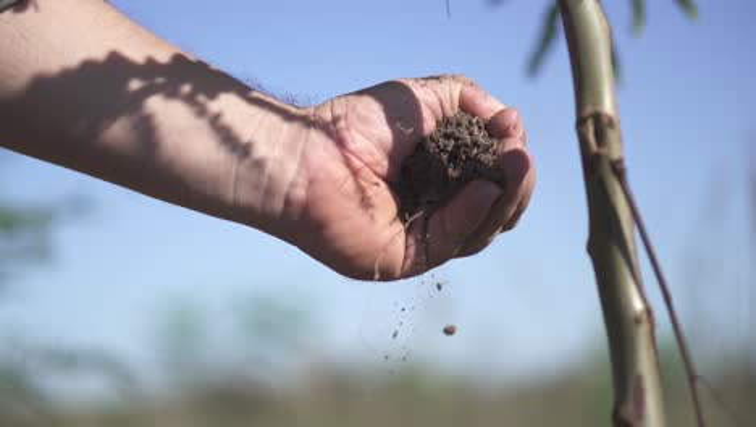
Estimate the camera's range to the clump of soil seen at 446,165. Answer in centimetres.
around 58.2 centimeters
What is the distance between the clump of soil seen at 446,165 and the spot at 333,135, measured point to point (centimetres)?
around 5.8 centimeters
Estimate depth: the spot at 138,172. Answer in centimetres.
around 58.1 centimeters
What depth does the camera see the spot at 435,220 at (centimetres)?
around 59.1 centimeters
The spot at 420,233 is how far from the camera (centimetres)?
around 59.7 centimeters
